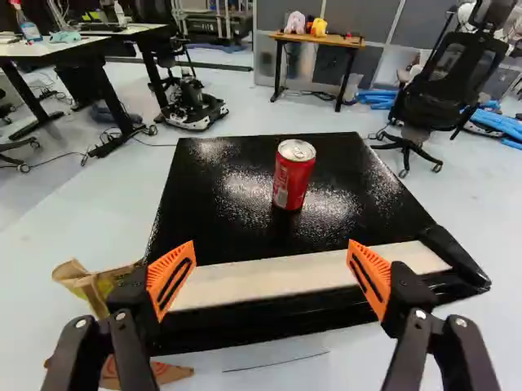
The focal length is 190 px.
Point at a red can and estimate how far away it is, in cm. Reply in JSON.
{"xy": [294, 174], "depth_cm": 27.8}
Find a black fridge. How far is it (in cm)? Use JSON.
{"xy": [214, 199], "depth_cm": 34.2}
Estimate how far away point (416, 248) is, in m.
0.295
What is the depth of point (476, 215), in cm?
143.5
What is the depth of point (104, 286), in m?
0.778
